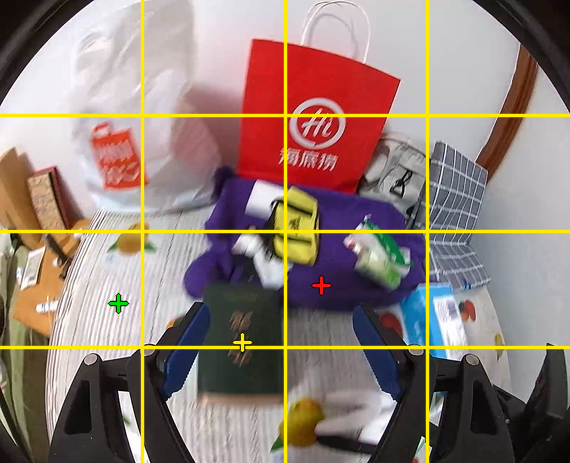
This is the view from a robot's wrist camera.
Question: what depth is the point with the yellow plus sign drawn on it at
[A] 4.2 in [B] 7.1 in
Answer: B

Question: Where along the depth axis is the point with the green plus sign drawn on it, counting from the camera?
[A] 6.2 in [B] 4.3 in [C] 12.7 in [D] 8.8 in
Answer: D

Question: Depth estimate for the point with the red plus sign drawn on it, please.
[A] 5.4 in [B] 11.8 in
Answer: B

